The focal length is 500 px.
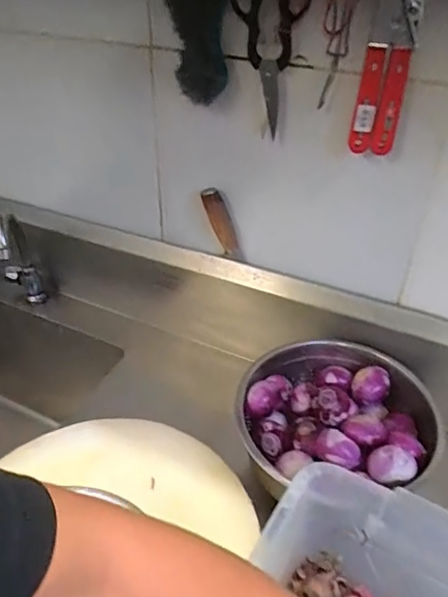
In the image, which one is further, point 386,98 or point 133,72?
point 133,72

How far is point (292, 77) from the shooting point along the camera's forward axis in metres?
0.606

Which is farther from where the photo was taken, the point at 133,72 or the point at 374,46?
the point at 133,72

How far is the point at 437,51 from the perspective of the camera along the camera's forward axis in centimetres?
52.0

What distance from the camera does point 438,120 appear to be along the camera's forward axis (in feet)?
1.850

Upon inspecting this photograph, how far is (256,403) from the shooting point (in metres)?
0.653

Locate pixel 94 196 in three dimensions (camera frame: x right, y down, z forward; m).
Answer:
(-0.337, -0.266, 1.287)

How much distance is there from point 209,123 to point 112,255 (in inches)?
11.95

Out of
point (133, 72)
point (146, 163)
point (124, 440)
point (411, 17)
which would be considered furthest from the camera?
point (146, 163)

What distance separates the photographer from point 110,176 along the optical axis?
1.169 metres

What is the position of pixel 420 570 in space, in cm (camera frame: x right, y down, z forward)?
(19.9, 27.5, 51.2)

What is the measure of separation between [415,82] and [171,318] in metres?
0.558

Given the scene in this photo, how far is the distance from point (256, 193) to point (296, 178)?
7.8 cm

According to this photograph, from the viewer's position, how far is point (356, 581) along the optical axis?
546 millimetres

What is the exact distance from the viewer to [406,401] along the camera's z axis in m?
0.715

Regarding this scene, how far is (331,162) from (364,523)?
0.442 m

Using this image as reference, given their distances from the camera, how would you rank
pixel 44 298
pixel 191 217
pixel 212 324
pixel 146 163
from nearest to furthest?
pixel 191 217
pixel 212 324
pixel 44 298
pixel 146 163

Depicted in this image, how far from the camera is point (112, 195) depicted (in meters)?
1.246

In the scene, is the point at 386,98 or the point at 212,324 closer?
the point at 386,98

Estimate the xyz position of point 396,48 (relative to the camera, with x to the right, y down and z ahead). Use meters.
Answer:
(0.184, -0.267, 0.523)

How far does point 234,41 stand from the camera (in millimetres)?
614

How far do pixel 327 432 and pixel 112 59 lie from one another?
21.70 inches

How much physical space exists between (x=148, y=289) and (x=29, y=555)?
26.19 inches
